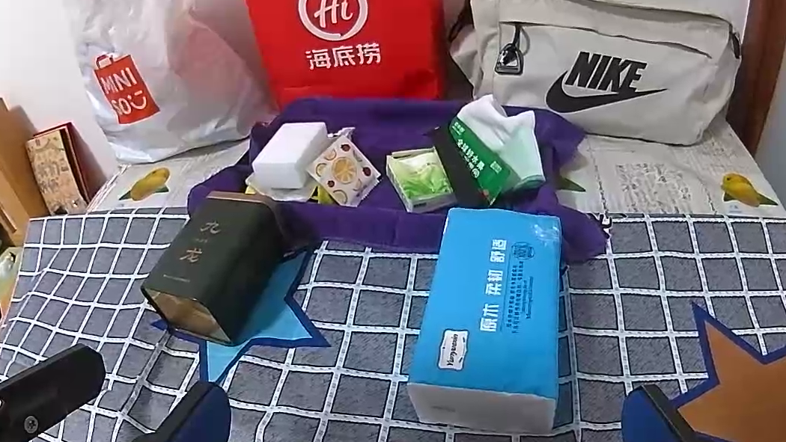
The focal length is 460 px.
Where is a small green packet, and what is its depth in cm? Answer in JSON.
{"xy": [493, 175], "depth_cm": 41.9}
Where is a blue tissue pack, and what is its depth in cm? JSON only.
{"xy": [485, 357], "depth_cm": 26.3}
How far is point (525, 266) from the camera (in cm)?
30.7
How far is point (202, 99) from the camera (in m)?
0.513
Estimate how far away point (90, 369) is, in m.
0.118
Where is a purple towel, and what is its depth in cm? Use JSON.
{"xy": [385, 124], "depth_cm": 54.9}
